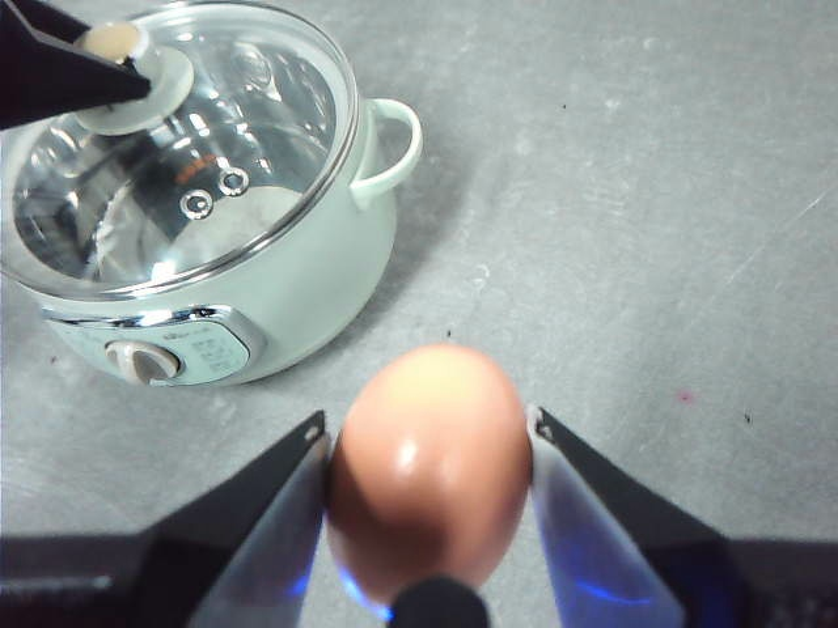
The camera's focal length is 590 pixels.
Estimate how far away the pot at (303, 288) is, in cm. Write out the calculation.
Actual span ≈ 24.7 cm
Opposite edges: (82, 355), (328, 37)
Apparent span = √((328 − 82)² + (355 − 37)²) = 402 px
Depth = focal length × actual span / apparent span = 590 × 24.7 / 402 = 36.3 cm
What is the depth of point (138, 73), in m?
0.31
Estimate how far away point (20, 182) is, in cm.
38.1
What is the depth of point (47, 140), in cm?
40.2
